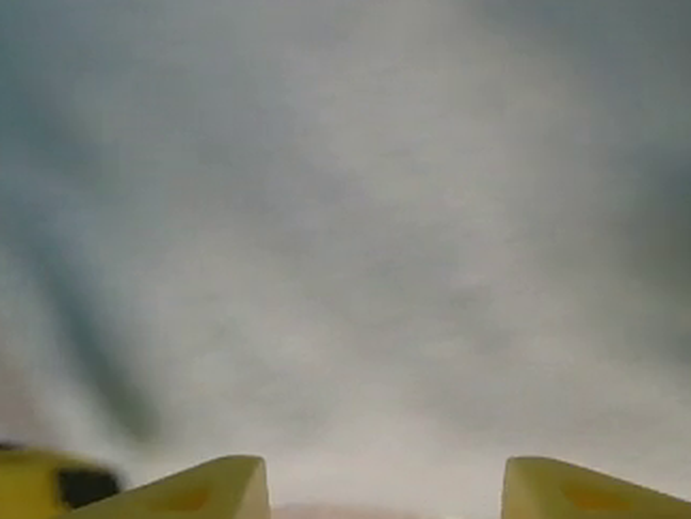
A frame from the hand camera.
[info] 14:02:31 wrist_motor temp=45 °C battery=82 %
What's the distance from my viewpoint to the spot at pixel (442, 483)? Measure in cm. About 22.0 centimeters
the spot at pixel (352, 135) vs the spot at pixel (566, 58), which is further away The spot at pixel (352, 135)
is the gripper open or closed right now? it's open, with a wide gap between the two fingers.
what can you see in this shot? there's a blurry pale cloth-like surface, two gripper fingers and part of something else in the bottom left corner.
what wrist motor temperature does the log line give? the log gives the wrist motor temperature as 45 °C.
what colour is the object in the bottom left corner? yellow and black
